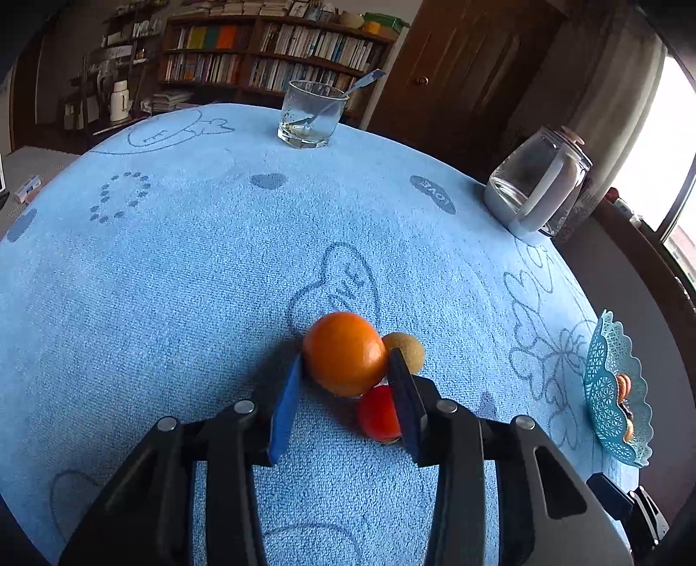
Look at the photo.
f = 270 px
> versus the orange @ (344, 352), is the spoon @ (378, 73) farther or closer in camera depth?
Farther.
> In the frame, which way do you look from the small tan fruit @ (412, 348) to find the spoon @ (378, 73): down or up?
Up.
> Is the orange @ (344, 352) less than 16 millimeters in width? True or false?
False.
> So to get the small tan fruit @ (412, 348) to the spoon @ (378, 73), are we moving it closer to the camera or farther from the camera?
Farther.
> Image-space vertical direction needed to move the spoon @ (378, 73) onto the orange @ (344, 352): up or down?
Down.
